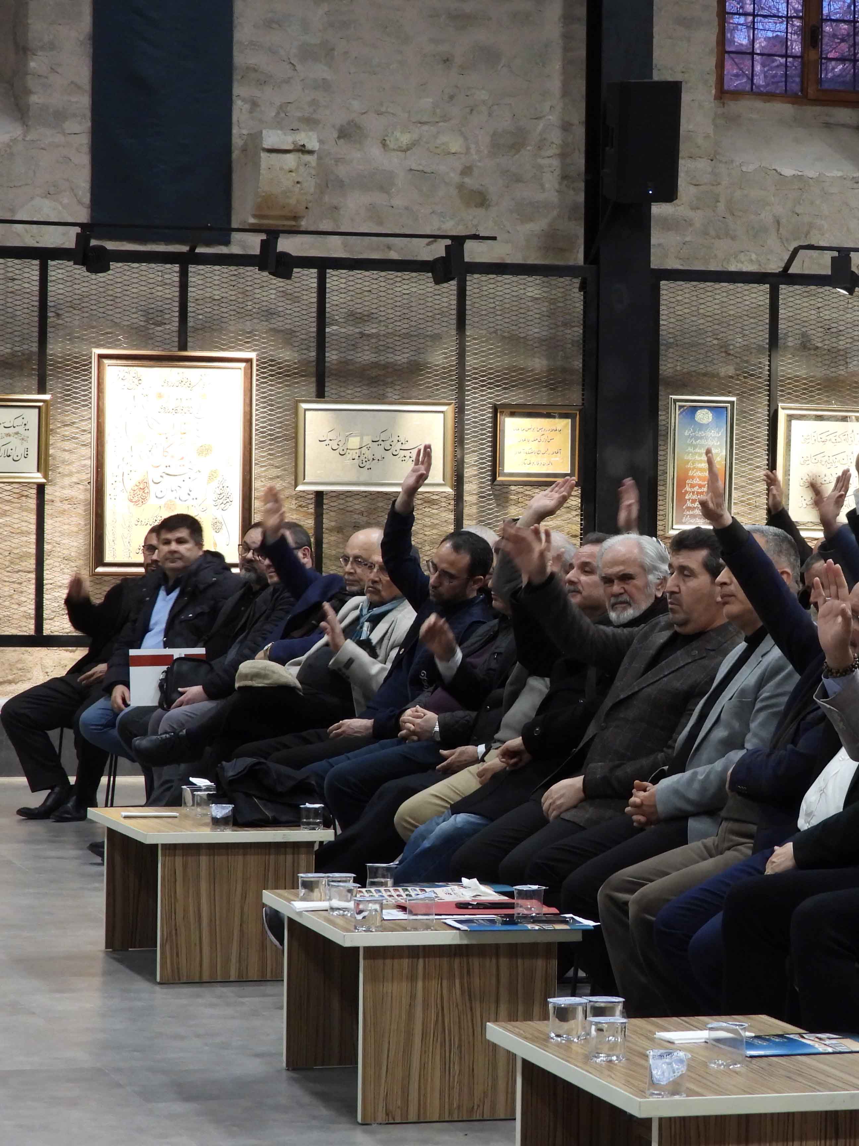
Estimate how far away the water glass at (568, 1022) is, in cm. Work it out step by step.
Endpoints: (568, 996), (568, 1042)
True size ≈ 8.2 cm
Size in pixels = 1042 - 996 = 46 px
Focal length ≈ 3750 px
Distance = focal length × true size / size in pixels = 3750 × 8.2 / 46 = 668.5 cm
